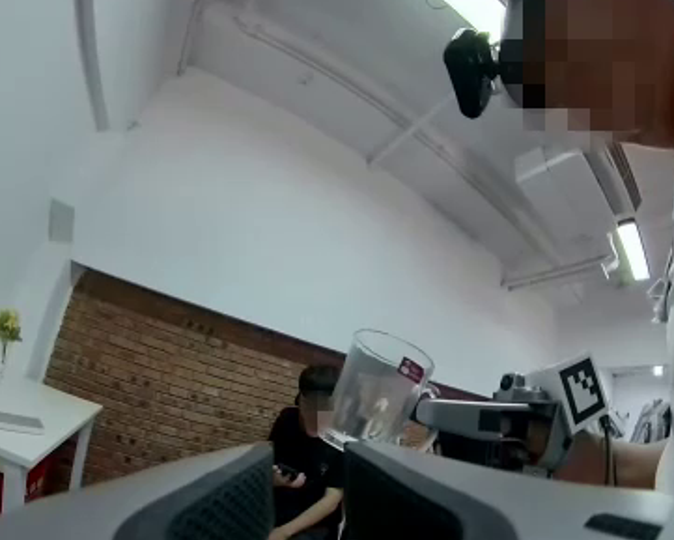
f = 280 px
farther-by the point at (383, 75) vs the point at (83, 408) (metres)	1.02
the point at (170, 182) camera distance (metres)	1.55
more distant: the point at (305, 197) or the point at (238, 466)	point at (305, 197)
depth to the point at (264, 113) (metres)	2.04
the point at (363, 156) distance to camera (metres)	2.45
